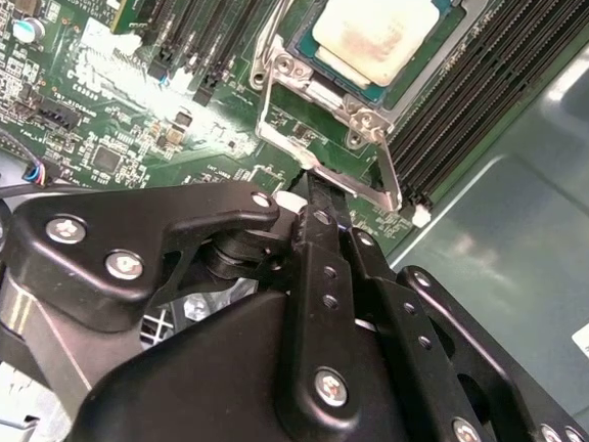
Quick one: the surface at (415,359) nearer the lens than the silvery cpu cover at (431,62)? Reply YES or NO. YES
